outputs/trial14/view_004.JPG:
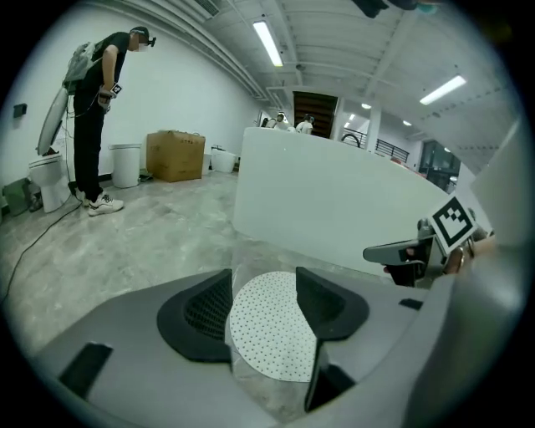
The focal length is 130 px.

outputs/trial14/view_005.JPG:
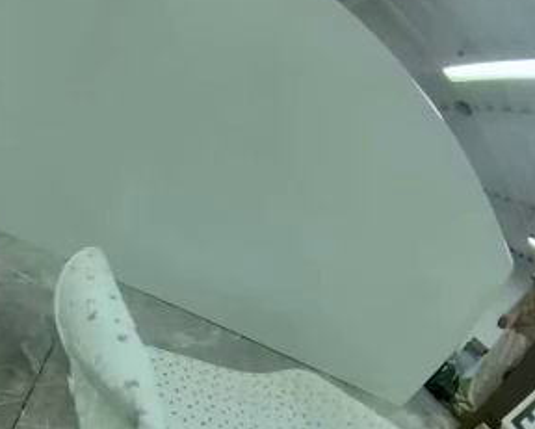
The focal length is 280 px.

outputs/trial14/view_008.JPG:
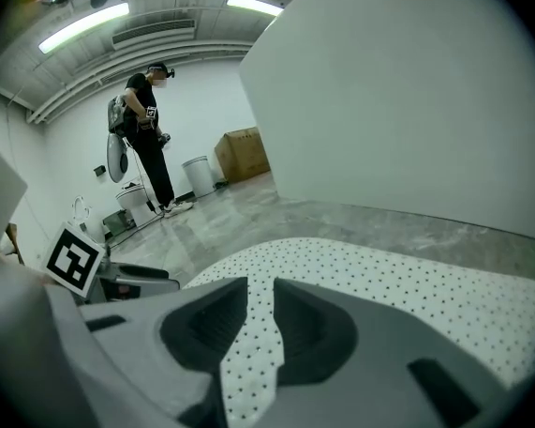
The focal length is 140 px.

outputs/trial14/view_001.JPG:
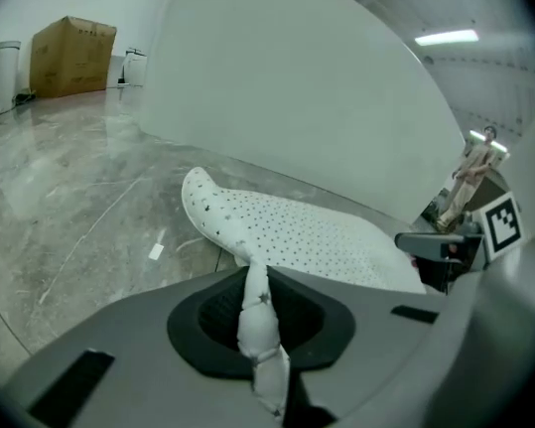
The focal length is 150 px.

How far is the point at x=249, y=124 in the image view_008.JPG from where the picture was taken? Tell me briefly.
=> 2465 millimeters or so.
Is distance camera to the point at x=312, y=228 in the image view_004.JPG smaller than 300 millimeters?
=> No
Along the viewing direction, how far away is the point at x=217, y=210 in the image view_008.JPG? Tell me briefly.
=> About 742 millimeters from the camera.
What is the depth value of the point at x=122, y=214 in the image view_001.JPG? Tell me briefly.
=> 150 millimeters, roughly.
